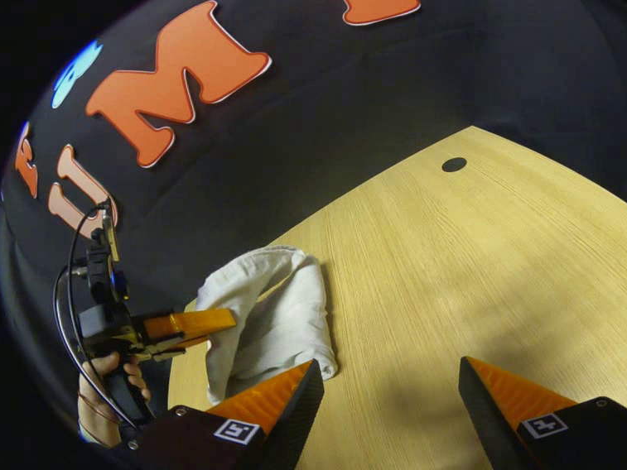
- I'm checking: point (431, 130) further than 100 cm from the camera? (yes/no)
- no
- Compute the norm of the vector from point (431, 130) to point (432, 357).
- 55.5 cm
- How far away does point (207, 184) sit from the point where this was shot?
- 59.5 cm
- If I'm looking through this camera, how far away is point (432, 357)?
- 24.1 cm
